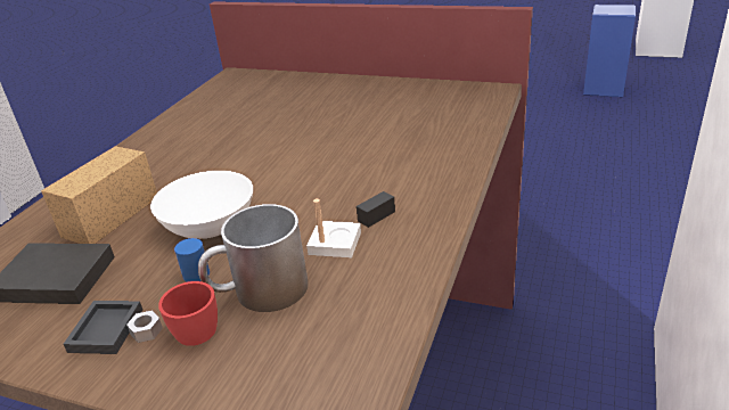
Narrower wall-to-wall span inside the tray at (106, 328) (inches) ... 2
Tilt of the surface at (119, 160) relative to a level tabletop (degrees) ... 1
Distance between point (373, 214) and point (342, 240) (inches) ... 3
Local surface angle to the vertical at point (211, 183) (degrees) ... 26
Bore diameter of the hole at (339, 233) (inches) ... 1
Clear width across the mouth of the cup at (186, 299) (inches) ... 2
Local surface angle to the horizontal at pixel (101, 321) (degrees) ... 0
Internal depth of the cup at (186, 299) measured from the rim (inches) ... 2
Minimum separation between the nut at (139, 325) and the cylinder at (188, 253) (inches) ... 3
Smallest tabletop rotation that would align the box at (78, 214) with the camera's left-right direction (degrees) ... 63
